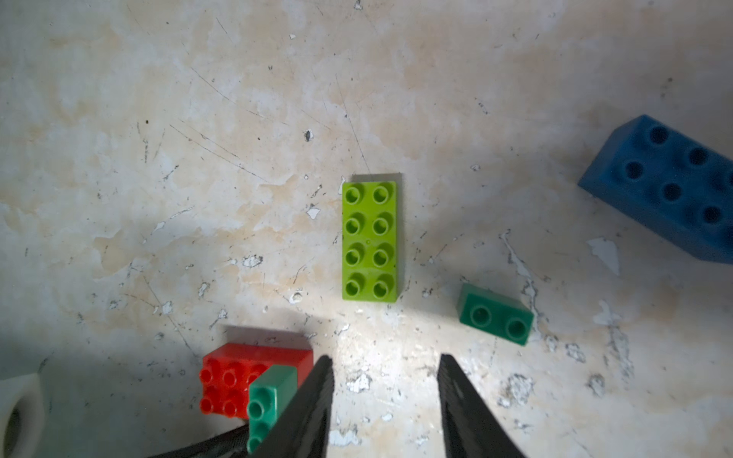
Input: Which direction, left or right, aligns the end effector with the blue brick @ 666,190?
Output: Right, no doubt.
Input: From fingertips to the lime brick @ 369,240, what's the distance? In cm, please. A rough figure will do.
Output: 6 centimetres.
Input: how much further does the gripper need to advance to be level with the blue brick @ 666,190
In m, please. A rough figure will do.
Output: 0.04 metres in the pointing direction.
